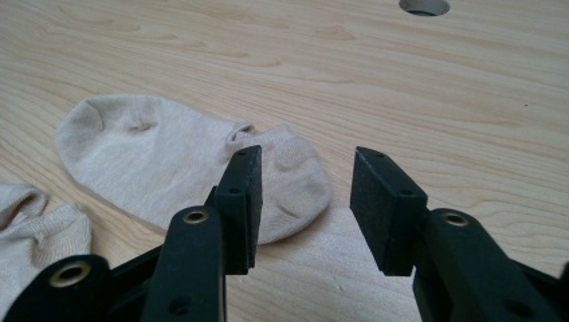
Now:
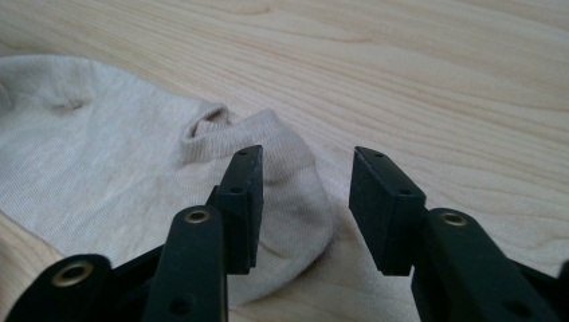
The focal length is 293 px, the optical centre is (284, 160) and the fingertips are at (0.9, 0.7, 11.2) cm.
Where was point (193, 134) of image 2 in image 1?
[234, 139]
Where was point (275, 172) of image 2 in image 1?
[291, 161]
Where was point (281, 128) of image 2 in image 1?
[293, 135]
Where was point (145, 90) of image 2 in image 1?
[196, 116]
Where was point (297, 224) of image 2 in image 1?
[306, 195]
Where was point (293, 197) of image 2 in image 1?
[304, 176]
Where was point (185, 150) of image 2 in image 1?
[229, 149]
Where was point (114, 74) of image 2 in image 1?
[174, 105]
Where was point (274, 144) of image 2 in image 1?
[289, 143]
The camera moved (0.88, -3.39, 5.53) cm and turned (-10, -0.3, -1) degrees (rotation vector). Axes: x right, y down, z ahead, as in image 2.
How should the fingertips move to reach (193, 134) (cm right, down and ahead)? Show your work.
In image 1: (234, 139)
Lens distortion: small
Corrected for the turn = (234, 139) rotated by (10, 0.3, 1) degrees = (235, 86)
Disparity in y = 86 - 134 = -48 px
Pixels from centre = 86 - 160 = -74 px
Depth = (focal length × move down - pixels from centre × move ahead) / disparity = (293 × (-3.39) - (-74) × 5.53) / (-48) = (-993.27 - (-409.22)) / (-48) = -584.05 / (-48) = 12.2 cm
Right of the camera = (x - centre x) × depth / focal length = (193 - 284) × 12.2 / 293 = -3.8 cm
Down from the camera = (y - centre y) × depth / focal length = (134 - 160) × 12.2 / 293 = -1.1 cm
Offset = (right, down, depth) - fingertips = (-3.8, -1.1, 12.2) - (0.9, 0.7, 11.2) = (-4.7, -1.8, 1.0) cm
Would closing now pinch that exact spot? maybe
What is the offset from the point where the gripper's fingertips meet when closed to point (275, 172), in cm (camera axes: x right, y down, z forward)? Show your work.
In image 1: (291, 161)
Lens distortion: small
Corrected for the turn = (291, 161) rotated by (10, 0.3, 1) degrees = (293, 110)
Disparity in y = 110 - 172 = -62 px
Pixels from centre = 110 - 160 = -50 px
Depth = (focal length × move down - pixels from centre × move ahead) / disparity = (293 × (-3.39) - (-50) × 5.53) / (-62) = (-993.27 - (-276.5)) / (-62) = -716.77 / (-62) = 11.6 cm
Right of the camera = (x - centre x) × depth / focal length = (275 - 284) × 11.6 / 293 = -0.4 cm
Down from the camera = (y - centre y) × depth / focal length = (172 - 160) × 11.6 / 293 = 0.5 cm
Offset = (right, down, depth) - fingertips = (-0.4, 0.5, 11.6) - (0.9, 0.7, 11.2) = (-1.3, -0.2, 0.4) cm
Would closing now pinch that exact spot? yes
